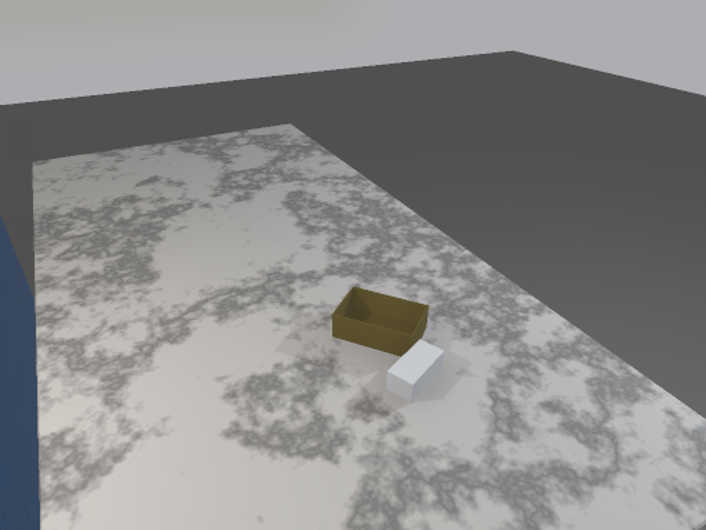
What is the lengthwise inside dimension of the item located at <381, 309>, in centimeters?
approx. 10.8 cm

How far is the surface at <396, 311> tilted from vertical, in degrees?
approx. 1°

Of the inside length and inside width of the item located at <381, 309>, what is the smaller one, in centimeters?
approx. 6.7 cm

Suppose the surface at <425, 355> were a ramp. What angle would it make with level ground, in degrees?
approx. 0°

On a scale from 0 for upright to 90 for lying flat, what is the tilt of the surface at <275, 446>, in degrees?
approx. 90°

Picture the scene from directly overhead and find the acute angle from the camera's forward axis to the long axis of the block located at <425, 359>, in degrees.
approx. 38°

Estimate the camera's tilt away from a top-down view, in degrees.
approx. 58°

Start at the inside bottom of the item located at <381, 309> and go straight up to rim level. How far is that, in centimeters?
approx. 3.7 cm

